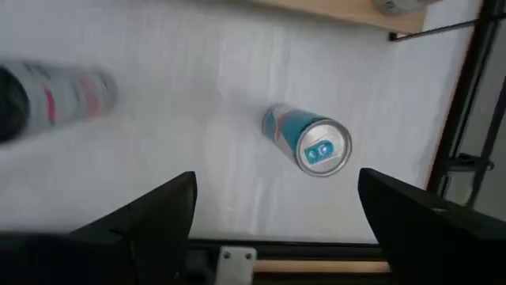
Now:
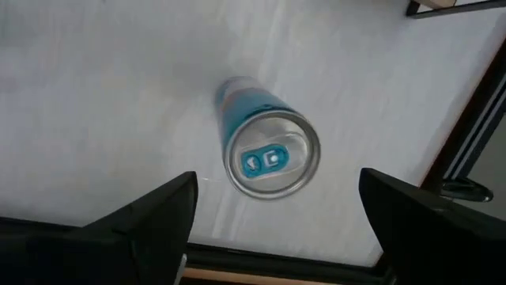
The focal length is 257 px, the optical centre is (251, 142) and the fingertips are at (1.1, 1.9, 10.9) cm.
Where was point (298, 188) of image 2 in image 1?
[342, 166]
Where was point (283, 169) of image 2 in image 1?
[331, 155]
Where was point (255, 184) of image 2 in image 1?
[316, 168]
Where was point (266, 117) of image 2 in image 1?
[315, 125]
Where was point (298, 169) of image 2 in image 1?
[340, 154]
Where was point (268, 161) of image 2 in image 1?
[321, 151]
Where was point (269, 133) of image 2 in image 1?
[319, 135]
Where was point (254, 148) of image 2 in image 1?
[312, 145]
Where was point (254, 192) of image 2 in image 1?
[315, 174]
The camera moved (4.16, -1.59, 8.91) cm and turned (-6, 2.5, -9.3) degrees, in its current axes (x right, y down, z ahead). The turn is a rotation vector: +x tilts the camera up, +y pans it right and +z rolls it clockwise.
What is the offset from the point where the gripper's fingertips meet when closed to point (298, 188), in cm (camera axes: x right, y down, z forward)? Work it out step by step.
Same point in image 1: (342, 166)
Lens distortion: small
With the camera's turn undone = (342, 166) rotated by (6, -2.5, 9.3) degrees = (326, 152)
Parallax in y = 152 − 188 = -36 px
Pixels from centre = 152 − 142 = 10 px
Depth = (focal length × move down − pixels from centre × move ahead) ÷ parallax = (257 × (-1.59) − 10 × 8.91) ÷ (-36) = (-408.63 − 89.1) ÷ (-36) = -497.73 ÷ (-36) = 13.8 cm
Right of the camera = (x − centre x) × depth ÷ focal length = (298 − 251) × 13.8 ÷ 257 = 2.5 cm
Down from the camera = (y − centre y) × depth ÷ focal length = (188 − 142) × 13.8 ÷ 257 = 2.5 cm
Offset = (right, down, depth) − fingertips = (2.5, 2.5, 13.8) − (1.1, 1.9, 10.9) = (1.4, 0.6, 2.9) cm
Between the fingers? no
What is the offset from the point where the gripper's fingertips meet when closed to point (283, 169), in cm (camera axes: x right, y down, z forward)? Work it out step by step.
Same point in image 1: (331, 155)
Lens distortion: small
With the camera's turn undone = (331, 155) rotated by (6, -2.5, 9.3) degrees = (318, 140)
Parallax in x = 318 − 283 = 35 px
Pixels from centre = 318 − 251 = 67 px
Depth = (focal length × move right − pixels from centre × move ahead) ÷ parallax = (257 × 4.16 − 67 × 8.91) ÷ 35 = (1069.12 − 596.97) ÷ 35 = 472.15 ÷ 35 = 13.5 cm
Right of the camera = (x − centre x) × depth ÷ focal length = (283 − 251) × 13.5 ÷ 257 = 1.7 cm
Down from the camera = (y − centre y) × depth ÷ focal length = (169 − 142) × 13.5 ÷ 257 = 1.4 cm
Offset = (right, down, depth) − fingertips = (1.7, 1.4, 13.5) − (1.1, 1.9, 10.9) = (0.6, -0.5, 2.6) cm
Between the fingers? no
